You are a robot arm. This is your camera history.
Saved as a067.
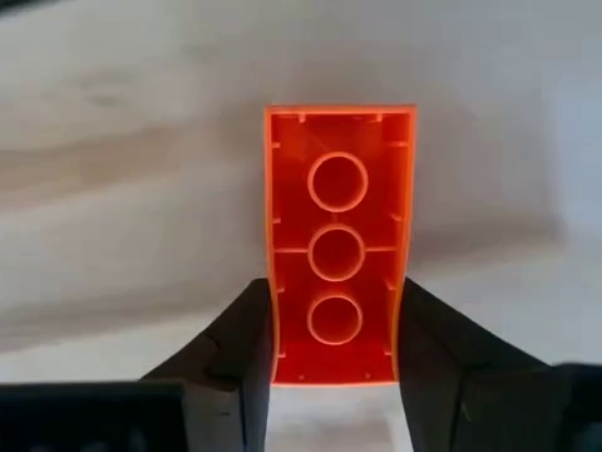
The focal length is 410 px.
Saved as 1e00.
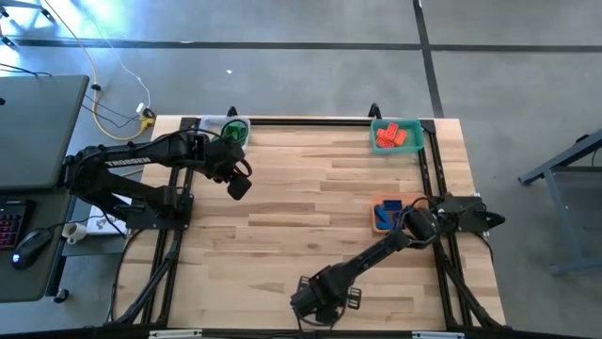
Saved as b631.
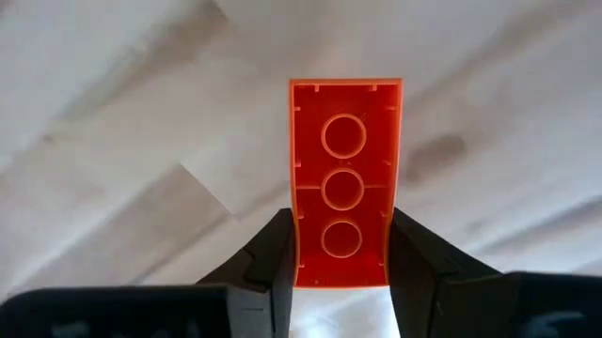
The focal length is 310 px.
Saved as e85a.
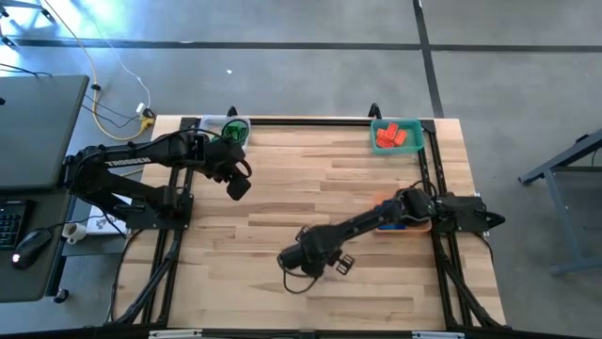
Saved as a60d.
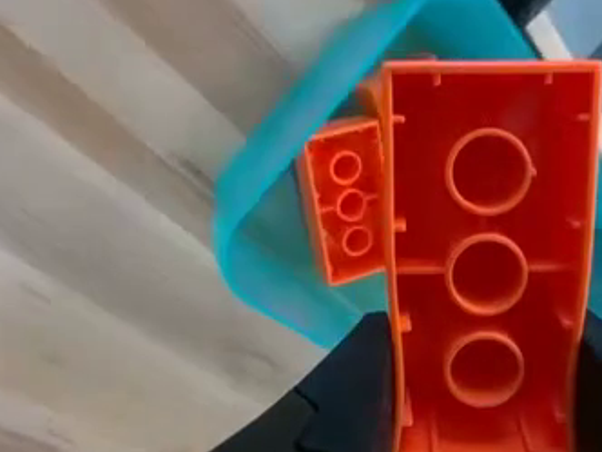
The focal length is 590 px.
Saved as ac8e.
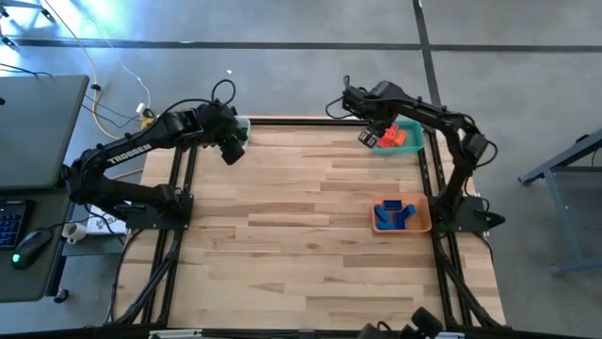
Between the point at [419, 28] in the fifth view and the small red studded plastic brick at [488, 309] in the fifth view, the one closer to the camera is the small red studded plastic brick at [488, 309] in the fifth view.
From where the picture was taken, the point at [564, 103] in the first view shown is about 0.104 metres away.
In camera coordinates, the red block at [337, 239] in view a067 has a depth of 0.088 metres.
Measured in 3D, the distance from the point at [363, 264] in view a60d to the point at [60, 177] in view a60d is 0.119 metres.
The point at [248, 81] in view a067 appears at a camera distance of 0.105 metres.
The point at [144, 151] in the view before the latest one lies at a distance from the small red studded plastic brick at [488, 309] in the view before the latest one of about 0.178 metres.
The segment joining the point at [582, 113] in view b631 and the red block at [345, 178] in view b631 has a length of 0.115 metres.
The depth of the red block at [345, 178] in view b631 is 0.088 metres.
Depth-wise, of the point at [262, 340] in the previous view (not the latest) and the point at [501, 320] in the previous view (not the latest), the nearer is the point at [501, 320] in the previous view (not the latest).
